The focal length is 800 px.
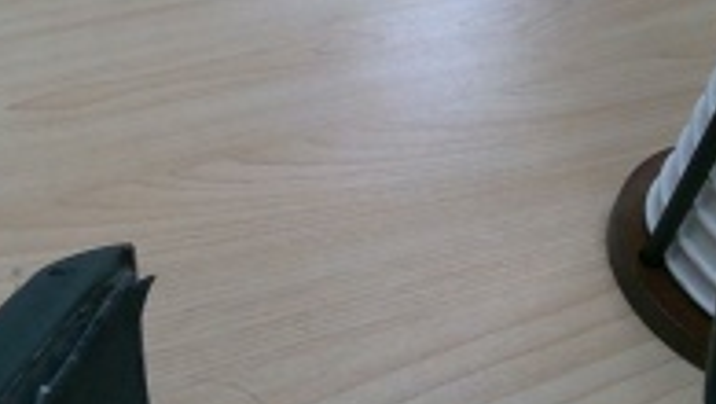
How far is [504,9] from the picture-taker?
0.38m

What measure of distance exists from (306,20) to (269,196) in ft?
0.35

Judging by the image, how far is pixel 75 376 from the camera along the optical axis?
0.08 m

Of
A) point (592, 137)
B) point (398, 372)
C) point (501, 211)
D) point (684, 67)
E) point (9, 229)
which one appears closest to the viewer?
point (398, 372)

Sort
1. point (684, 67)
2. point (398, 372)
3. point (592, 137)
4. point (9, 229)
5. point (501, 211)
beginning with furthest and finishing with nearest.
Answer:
point (684, 67) > point (592, 137) > point (501, 211) > point (9, 229) > point (398, 372)

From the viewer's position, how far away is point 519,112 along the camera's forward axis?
1.073 feet

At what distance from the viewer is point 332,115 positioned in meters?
0.32

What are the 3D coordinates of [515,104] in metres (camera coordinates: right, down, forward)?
(0.064, -0.039, 0.329)

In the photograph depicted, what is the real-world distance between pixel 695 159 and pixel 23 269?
0.21m

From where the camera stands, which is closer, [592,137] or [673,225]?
[673,225]

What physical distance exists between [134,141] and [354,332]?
4.50 inches

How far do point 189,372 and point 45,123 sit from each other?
124 mm

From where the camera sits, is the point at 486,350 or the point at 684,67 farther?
the point at 684,67

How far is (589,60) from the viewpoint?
354mm

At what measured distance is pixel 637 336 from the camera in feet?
0.84

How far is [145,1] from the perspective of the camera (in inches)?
14.02

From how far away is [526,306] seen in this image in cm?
26.0

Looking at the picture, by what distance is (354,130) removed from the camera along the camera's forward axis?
31.1 centimetres

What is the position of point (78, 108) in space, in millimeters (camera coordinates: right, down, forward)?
(-107, -36, 306)

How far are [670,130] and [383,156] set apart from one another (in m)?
0.12

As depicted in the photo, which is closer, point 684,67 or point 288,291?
point 288,291

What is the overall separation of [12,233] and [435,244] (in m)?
0.14

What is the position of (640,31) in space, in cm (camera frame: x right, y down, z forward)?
(13.0, -7.8, 37.4)
